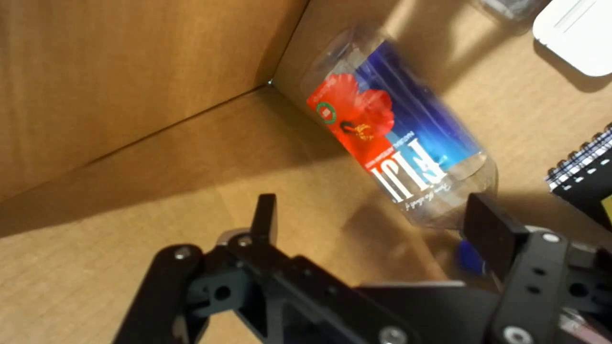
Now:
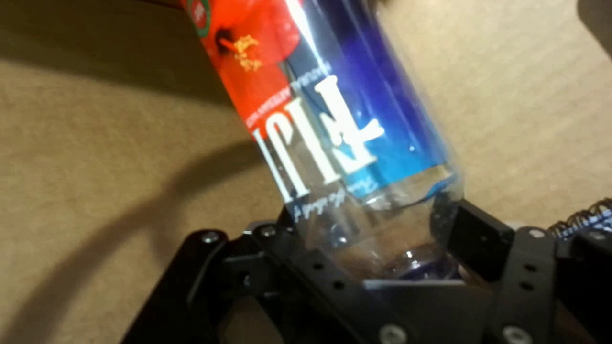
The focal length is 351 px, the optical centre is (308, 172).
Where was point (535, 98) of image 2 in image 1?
[479, 134]
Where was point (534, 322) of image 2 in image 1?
on the gripper
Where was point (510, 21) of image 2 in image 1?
[451, 102]
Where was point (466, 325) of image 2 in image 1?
on the gripper
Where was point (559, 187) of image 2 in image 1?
[509, 173]
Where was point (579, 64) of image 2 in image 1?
[492, 115]
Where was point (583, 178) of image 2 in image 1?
[519, 165]
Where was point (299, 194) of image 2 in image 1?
moved
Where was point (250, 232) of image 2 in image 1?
on the gripper
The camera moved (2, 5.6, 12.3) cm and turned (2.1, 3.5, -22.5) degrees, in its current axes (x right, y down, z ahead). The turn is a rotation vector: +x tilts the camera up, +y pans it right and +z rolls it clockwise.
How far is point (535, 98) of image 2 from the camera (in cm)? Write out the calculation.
In image 1: (479, 134)
Lens distortion: small
With the camera's turn undone = (479, 134) rotated by (-2.1, -3.5, 22.5) degrees = (453, 210)
Disparity in y = 210 - 98 = 112 px
Pixels from centre = 210 - 172 = 38 px
Depth = (focal length × move down - pixels from centre × move ahead) / disparity = (351 × 5.6 - 38 × 12.3) / 112 = (1965.6 - 467.4) / 112 = 1498.2 / 112 = 13.4 cm
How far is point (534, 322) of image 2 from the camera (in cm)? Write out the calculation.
In image 1: it moves with the camera, so can't triangulate
Depth ≈ 7.3 cm
